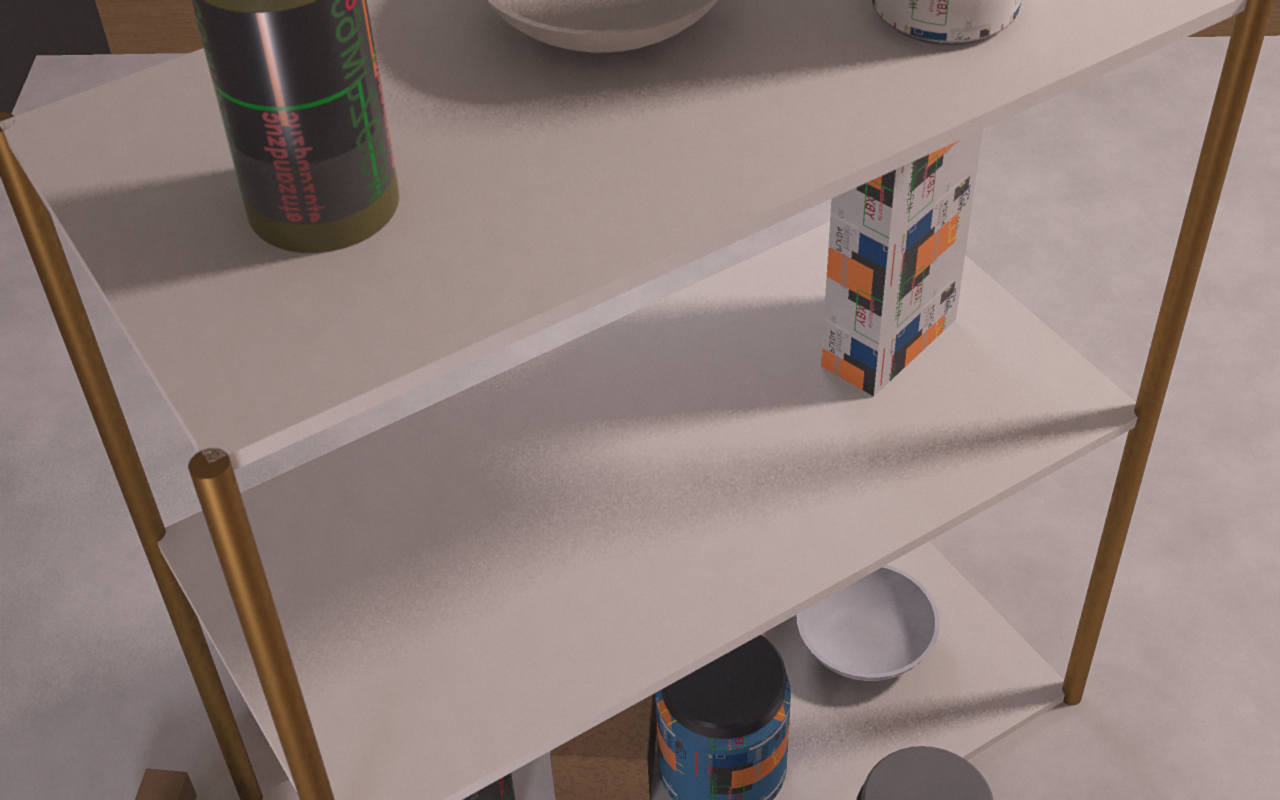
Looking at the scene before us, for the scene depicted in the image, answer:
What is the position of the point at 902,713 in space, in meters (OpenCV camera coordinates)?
(0.179, 0.214, 1.185)

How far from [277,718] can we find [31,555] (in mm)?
677

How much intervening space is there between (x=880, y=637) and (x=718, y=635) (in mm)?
358

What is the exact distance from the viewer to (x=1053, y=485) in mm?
1331

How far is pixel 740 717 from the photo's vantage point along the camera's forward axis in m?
1.057

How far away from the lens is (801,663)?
1216mm

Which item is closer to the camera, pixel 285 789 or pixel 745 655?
pixel 745 655

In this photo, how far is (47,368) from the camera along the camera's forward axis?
4.762ft

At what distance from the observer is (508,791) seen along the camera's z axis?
3.594 feet

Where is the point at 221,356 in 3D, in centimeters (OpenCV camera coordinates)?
(-15.5, -1.6, 64.4)

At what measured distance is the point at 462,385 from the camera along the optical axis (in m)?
1.423

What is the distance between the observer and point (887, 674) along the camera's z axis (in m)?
1.172

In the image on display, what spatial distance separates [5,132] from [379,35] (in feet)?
0.546

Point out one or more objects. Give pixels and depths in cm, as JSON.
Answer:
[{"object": "box", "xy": [897, 264], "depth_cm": 93.9}, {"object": "jar", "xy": [726, 727], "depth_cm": 105.4}]

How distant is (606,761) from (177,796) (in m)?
0.284

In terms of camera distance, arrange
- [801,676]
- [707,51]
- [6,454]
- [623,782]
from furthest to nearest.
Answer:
[6,454]
[801,676]
[623,782]
[707,51]

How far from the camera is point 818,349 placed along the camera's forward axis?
3.385 feet

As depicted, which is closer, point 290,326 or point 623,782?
point 290,326
